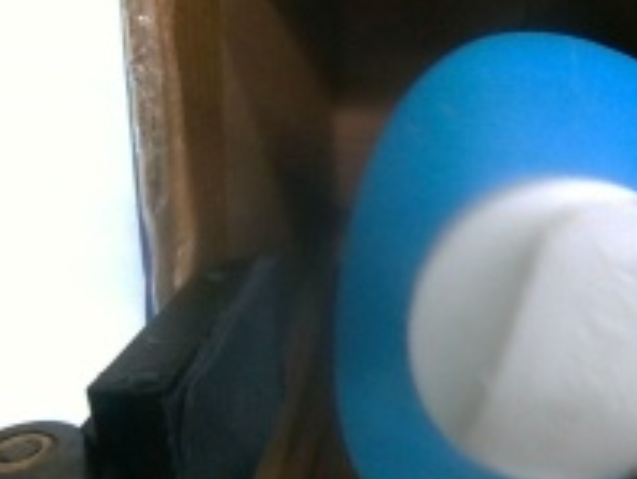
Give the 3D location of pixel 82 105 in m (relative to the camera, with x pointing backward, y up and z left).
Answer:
(-0.273, 0.049, 0.085)

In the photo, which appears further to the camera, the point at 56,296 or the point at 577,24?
the point at 56,296

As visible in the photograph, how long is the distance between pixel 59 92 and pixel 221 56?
18.9 centimetres

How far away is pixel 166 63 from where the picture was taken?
9.7cm

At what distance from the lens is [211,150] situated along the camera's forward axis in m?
0.116

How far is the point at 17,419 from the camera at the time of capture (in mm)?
308

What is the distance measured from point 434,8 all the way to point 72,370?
0.648 ft

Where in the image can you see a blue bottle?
(525, 305)

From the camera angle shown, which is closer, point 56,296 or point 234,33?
point 234,33

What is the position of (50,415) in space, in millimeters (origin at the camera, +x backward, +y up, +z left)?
(-299, -71, 106)

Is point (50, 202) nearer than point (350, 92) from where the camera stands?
No

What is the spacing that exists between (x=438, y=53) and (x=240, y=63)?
146mm

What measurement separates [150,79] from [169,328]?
35mm

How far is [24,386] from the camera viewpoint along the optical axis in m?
0.301

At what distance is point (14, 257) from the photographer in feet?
0.947

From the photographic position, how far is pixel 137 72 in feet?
0.315

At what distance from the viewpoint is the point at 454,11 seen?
24.3cm

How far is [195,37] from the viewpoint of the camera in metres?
0.093
